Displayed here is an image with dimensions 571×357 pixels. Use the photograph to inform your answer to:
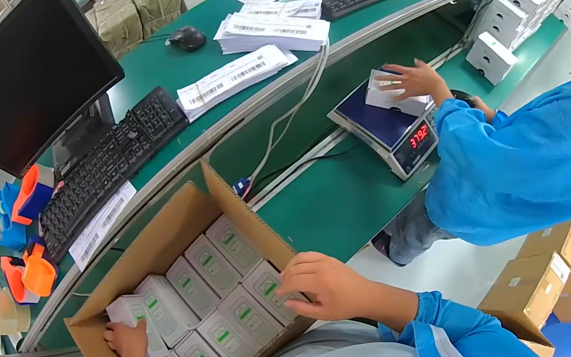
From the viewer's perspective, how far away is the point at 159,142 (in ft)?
1.671

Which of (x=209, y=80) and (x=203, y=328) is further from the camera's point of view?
(x=203, y=328)

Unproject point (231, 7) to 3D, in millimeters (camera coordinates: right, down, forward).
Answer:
(-147, -422, 625)

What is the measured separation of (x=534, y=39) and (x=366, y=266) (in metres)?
1.723

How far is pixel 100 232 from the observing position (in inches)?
18.76

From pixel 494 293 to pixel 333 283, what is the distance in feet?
4.555

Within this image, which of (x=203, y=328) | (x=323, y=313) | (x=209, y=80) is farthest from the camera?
(x=203, y=328)

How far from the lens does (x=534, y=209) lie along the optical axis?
408mm

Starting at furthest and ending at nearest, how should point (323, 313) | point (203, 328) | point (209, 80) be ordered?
point (203, 328), point (209, 80), point (323, 313)

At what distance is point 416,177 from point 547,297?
3.115 feet

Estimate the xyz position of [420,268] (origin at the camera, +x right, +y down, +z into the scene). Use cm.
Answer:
(69.2, 46.3, 134.1)

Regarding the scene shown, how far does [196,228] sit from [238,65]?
41.2cm

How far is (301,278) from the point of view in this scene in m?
0.414

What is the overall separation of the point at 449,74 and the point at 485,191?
64.5cm

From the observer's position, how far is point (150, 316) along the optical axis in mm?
620

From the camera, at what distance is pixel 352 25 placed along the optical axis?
1.920 feet

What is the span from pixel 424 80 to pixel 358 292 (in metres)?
0.564

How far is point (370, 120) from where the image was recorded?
836mm

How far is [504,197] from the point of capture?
47.5 cm

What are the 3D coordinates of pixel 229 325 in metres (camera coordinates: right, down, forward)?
(-0.141, 0.338, 0.616)

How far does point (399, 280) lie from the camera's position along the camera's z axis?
4.640 feet
